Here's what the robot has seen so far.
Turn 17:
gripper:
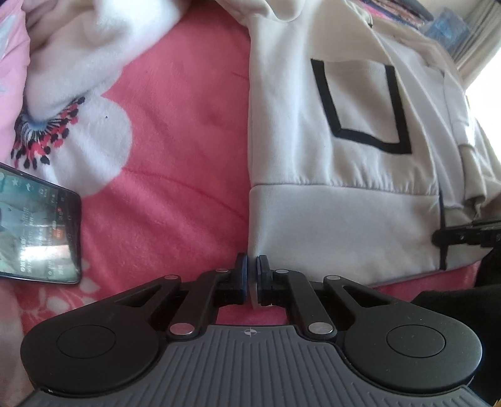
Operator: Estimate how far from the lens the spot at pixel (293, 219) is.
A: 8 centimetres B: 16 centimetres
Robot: B
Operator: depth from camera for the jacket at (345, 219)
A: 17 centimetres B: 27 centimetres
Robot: A
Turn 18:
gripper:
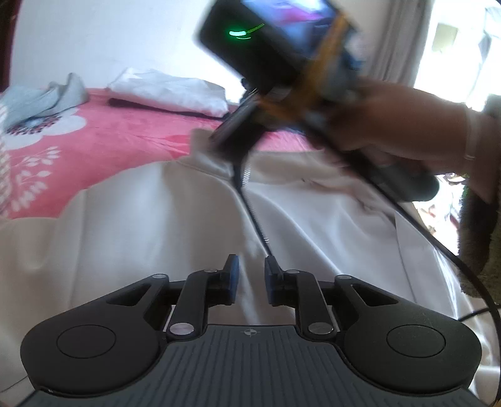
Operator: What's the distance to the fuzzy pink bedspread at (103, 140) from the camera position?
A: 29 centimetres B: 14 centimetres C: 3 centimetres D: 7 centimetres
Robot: A
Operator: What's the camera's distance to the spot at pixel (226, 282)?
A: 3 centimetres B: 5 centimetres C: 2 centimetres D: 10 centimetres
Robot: D
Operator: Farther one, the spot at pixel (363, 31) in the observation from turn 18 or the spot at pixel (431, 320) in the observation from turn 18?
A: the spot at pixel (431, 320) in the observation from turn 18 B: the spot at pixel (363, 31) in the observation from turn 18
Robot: B
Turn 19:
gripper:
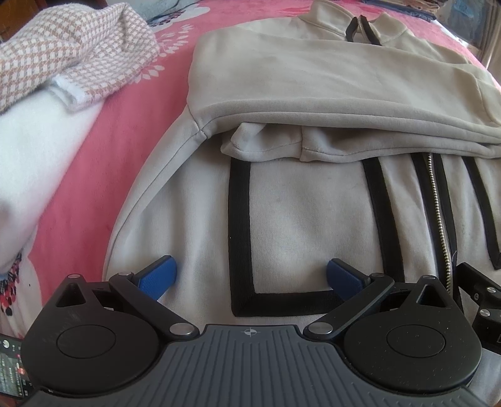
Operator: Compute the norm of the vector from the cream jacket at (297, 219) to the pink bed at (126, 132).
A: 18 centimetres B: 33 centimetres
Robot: A
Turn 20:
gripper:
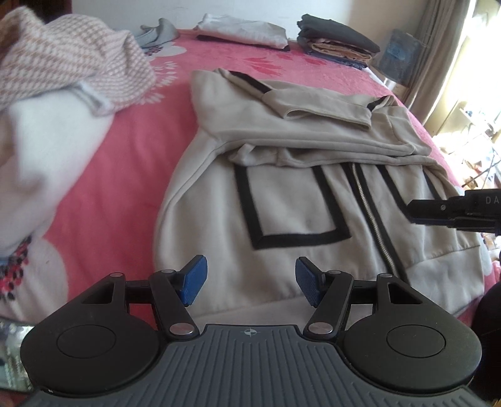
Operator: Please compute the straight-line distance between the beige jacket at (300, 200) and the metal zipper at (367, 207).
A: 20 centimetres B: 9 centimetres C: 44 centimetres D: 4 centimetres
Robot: B
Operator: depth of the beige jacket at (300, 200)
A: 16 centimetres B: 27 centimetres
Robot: B
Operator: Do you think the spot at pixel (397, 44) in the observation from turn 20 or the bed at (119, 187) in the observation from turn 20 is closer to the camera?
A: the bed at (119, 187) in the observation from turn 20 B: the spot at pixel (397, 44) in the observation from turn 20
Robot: A
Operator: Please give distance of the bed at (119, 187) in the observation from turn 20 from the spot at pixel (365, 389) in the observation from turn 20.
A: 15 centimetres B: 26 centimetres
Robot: B
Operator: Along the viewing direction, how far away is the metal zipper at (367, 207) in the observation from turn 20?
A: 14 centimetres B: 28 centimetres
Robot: B
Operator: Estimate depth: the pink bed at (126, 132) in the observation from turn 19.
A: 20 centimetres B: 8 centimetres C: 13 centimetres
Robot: A
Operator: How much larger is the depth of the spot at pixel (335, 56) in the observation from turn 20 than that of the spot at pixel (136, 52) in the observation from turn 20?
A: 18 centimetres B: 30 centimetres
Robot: B
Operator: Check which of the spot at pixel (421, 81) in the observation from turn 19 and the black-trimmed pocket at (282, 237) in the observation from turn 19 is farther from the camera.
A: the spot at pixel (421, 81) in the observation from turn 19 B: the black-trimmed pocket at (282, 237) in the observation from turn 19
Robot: A
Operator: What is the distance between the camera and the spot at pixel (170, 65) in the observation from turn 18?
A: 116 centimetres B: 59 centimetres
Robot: A
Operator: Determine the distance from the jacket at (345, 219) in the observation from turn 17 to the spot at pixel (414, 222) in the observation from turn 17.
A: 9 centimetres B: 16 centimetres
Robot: A
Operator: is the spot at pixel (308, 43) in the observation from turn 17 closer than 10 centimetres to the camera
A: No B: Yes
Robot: A
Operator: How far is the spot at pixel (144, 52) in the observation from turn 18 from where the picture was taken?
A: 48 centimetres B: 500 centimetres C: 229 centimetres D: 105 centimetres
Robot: D
